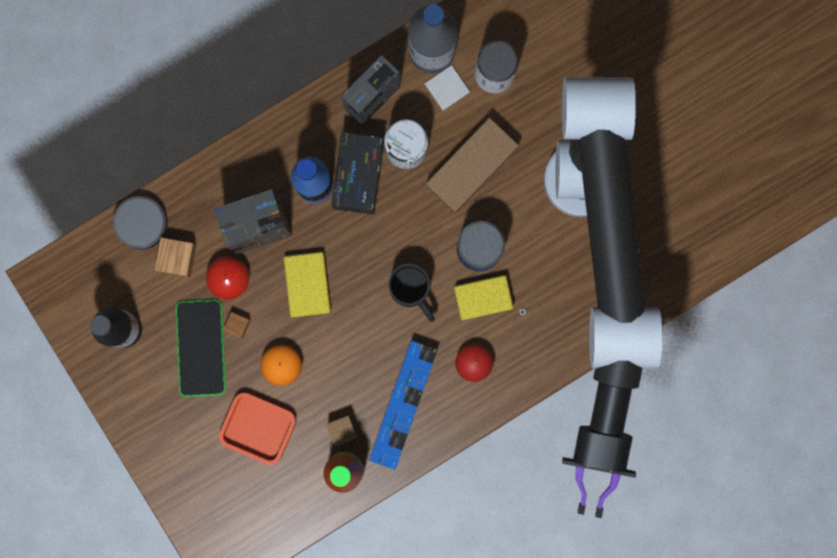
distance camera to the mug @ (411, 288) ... 3.0 m
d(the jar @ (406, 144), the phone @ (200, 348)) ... 0.5 m
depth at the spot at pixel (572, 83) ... 2.7 m
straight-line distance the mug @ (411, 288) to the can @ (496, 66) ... 0.4 m
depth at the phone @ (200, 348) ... 3.0 m
